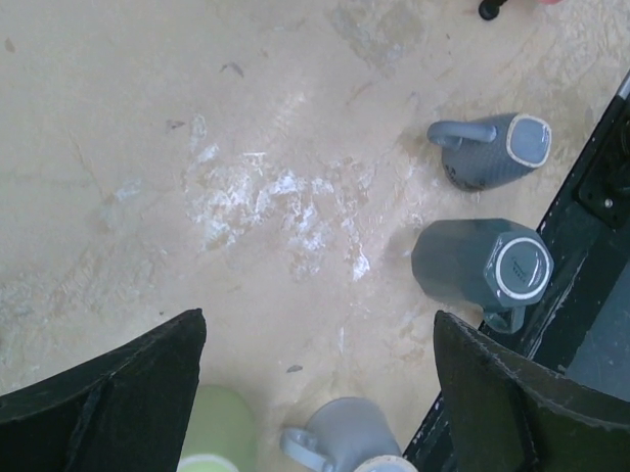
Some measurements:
**Suppose the robot wants the green mug near 219,449 to leave its view as fast as possible. Should it rotate the camera left or right?**
right

**If the robot was trying to centre the green mug near 219,449, did its aim overshoot to the right?**
yes

